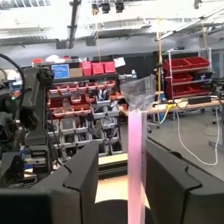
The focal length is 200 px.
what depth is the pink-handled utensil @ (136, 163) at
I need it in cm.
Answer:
Approximately 9.6 cm
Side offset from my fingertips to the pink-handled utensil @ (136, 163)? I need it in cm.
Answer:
Right: 0.8 cm
